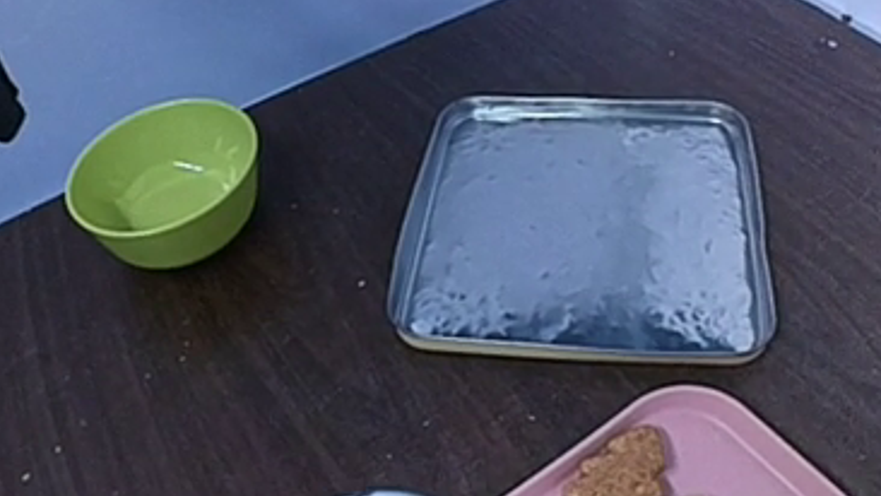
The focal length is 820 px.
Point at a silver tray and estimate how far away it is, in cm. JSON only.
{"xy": [578, 229], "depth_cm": 42.1}
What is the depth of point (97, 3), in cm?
52.0
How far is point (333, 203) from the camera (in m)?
0.467
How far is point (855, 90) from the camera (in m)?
0.480
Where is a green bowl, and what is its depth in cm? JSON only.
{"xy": [160, 189], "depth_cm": 47.7}
